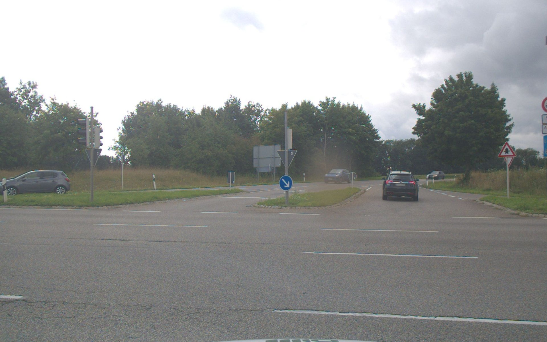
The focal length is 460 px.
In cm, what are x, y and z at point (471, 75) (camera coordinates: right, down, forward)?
(1972, -897, 4675)

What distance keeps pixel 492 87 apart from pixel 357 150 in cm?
2899

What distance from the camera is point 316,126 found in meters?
72.5

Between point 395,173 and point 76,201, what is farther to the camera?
point 395,173

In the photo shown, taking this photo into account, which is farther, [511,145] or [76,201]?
[511,145]

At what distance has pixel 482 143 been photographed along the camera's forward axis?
44816 mm

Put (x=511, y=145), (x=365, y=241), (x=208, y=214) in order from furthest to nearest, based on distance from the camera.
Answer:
(x=511, y=145)
(x=208, y=214)
(x=365, y=241)

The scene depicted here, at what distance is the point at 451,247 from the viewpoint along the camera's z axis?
9.02 meters

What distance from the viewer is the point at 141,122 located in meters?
62.8

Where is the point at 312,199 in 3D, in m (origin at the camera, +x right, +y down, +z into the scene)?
(1.56, 1.35, 20.83)

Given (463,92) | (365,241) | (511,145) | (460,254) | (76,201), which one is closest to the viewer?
(460,254)

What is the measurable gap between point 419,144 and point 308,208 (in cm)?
3492

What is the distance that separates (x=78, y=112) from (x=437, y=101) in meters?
35.1

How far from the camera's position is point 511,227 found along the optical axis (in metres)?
12.3

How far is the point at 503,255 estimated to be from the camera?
26.7 ft

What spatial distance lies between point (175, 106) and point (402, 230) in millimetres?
59150

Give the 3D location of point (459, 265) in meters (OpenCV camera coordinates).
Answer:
(2.91, 1.48, 7.36)

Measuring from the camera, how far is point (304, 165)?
62282 mm

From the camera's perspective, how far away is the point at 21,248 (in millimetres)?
8944

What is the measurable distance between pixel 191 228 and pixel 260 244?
324 cm

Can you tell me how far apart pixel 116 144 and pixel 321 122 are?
118 feet

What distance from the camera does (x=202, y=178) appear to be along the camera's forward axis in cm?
4589

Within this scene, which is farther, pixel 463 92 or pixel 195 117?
pixel 195 117
